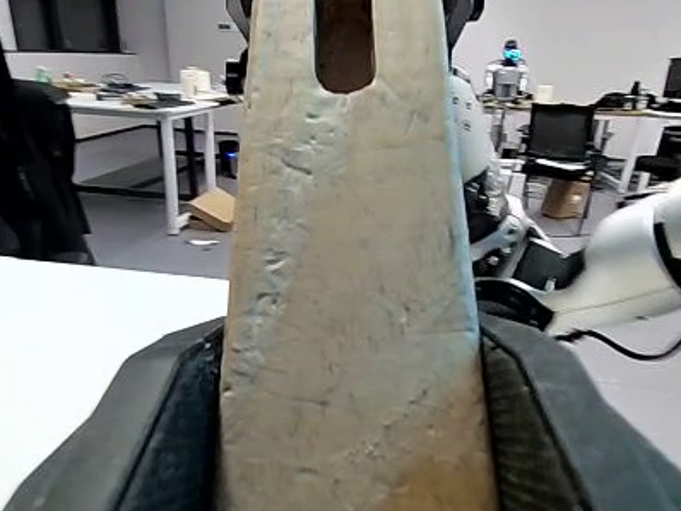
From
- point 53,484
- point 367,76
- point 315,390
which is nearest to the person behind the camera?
point 53,484

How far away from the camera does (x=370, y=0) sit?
104 millimetres

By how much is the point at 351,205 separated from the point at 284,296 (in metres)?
0.019

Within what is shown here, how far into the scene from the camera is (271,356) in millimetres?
76

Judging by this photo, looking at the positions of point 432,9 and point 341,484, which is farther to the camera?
point 432,9

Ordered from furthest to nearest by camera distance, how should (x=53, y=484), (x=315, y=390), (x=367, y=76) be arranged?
1. (x=367, y=76)
2. (x=315, y=390)
3. (x=53, y=484)

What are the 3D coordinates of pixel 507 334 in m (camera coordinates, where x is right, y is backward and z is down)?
(0.025, -0.078, 0.012)

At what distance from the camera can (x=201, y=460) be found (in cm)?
6.8

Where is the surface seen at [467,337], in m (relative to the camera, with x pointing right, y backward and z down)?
(0.019, -0.077, 0.012)

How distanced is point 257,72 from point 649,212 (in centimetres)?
33.9

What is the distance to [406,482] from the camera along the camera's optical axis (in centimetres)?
6.9

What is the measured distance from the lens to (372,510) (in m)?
0.068

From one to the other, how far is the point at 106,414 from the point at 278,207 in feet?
0.133

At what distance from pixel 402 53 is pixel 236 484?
0.077 metres

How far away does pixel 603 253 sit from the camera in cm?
37.0

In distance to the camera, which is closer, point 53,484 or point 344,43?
point 53,484

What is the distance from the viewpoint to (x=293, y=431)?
0.072 metres

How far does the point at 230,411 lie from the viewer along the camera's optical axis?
0.073m

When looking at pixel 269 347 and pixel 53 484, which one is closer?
pixel 53 484

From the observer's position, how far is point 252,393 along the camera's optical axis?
0.243 ft

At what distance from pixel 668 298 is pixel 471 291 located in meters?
0.336

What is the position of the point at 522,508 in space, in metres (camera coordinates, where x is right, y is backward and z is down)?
(0.023, -0.063, 0.032)
